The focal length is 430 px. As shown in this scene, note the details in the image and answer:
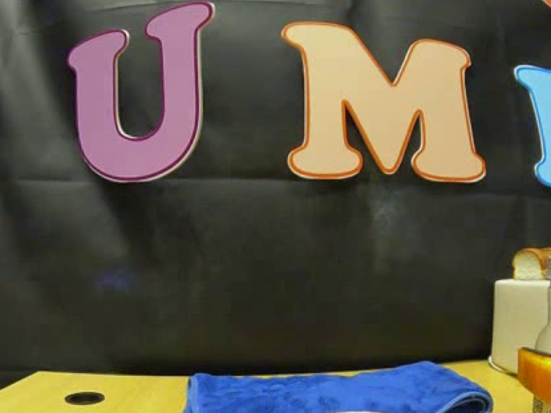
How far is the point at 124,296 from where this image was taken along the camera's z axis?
60.1 cm

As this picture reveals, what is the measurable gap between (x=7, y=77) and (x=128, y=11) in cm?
24.8

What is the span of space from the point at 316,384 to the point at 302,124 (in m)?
0.418

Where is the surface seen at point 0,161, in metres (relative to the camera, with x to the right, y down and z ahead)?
(-0.447, -0.105, 0.594)

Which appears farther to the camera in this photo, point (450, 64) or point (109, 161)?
point (450, 64)

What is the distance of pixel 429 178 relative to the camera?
2.098 ft

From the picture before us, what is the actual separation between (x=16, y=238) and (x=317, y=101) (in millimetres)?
527

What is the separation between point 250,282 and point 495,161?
0.472 meters

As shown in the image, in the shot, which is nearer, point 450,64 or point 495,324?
point 495,324

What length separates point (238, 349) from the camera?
2.000 ft

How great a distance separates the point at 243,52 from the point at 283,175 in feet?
0.796

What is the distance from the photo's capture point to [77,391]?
48.4 centimetres

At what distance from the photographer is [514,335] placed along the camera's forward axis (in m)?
0.530

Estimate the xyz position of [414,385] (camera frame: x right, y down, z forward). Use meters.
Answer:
(0.167, 0.232, 0.436)

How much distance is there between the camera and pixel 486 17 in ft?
2.340

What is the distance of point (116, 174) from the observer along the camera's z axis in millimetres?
615

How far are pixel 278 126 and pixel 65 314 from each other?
0.464 metres

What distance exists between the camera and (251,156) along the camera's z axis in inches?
24.74

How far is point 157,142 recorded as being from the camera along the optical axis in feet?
1.924

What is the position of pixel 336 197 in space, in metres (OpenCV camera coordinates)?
(0.091, -0.017, 0.629)
